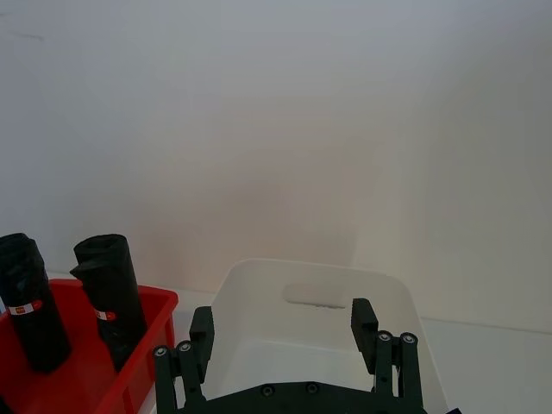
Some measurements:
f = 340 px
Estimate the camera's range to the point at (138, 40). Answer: 38.6 cm
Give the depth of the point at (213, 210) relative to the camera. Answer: 46.1 cm
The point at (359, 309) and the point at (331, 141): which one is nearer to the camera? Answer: the point at (359, 309)
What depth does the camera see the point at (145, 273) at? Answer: 52.8 cm
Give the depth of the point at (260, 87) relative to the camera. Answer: 38.4 cm
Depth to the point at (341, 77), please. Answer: 36.6 cm
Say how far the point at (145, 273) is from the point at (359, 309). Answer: 44.9 cm
